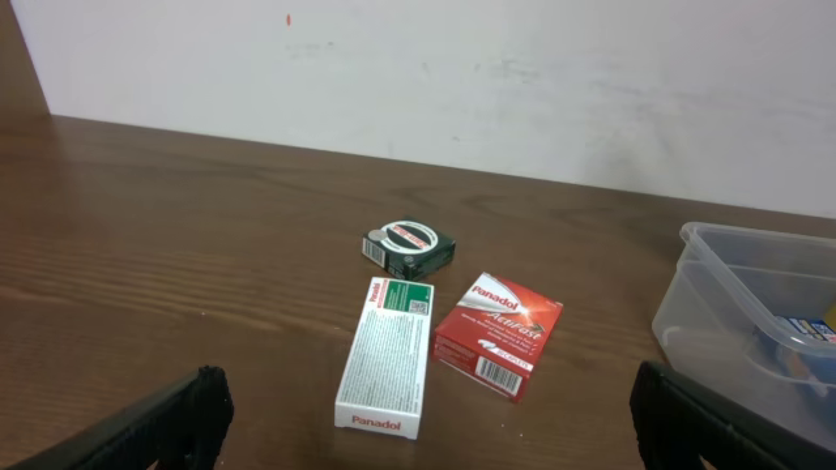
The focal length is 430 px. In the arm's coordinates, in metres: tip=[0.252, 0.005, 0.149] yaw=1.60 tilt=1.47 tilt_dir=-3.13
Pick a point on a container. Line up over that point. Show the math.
Container: at (755, 274)
Going straight down, the gripper lands: below the picture
Error right in the picture ~ 0.283 m
Error up in the picture ~ 0.206 m
Picture right, in the arm's axes = (cos(yaw), sin(yaw)) = (cos(1.60), sin(1.60)) = (-0.029, 1.000)
Picture up, in the arm's axes = (-sin(yaw), cos(yaw)) = (-1.000, -0.029)
Move = error right * picture right + error up * picture up = 0.283 * (-0.029, 1.000) + 0.206 * (-1.000, -0.029) = (-0.214, 0.277) m
Goal = tip + move = (0.252, 0.005) + (-0.214, 0.277) = (0.038, 0.282) m
Distance to move = sqrt((-0.214)**2 + 0.277**2) = 0.350 m
Already lined up (within 0.02 m)? 0.350 >= 0.02, so no
